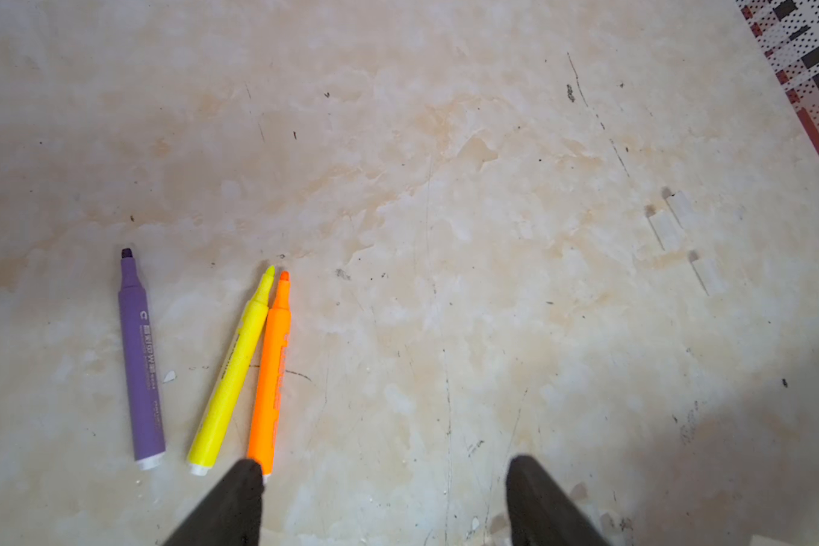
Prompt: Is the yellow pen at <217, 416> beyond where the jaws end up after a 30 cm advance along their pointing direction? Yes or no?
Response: No.

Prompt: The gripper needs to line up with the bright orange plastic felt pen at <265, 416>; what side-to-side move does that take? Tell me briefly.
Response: From here, 7.1 cm left.

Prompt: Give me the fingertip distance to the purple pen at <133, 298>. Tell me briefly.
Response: Something like 21.5 cm.

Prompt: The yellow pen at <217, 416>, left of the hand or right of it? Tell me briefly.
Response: Left, as far as I can tell.

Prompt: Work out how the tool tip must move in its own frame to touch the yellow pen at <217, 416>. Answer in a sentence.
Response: It's 9.8 cm left, 10.2 cm down and 11.1 cm forward in the gripper's frame.

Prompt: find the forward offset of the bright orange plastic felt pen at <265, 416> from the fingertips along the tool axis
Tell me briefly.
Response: 11.6 cm.

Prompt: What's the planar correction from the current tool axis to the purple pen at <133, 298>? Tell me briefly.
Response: The gripper should go 15.1 cm left and 4.7 cm down.

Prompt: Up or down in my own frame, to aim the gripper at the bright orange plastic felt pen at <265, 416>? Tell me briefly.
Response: You'd move down.

